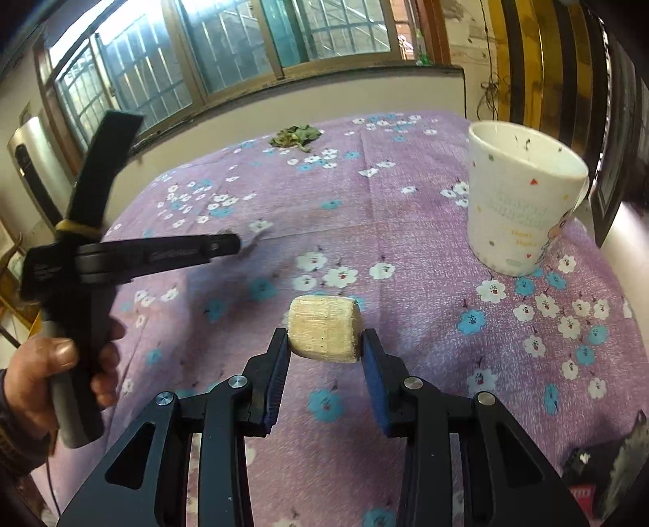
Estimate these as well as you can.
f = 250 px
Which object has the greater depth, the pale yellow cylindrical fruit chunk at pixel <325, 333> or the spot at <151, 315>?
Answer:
the spot at <151, 315>
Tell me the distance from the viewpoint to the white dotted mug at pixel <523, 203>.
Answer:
approx. 11.4 centimetres
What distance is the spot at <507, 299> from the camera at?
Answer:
approx. 15.2 centimetres
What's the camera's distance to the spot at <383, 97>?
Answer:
approx. 95.4 centimetres
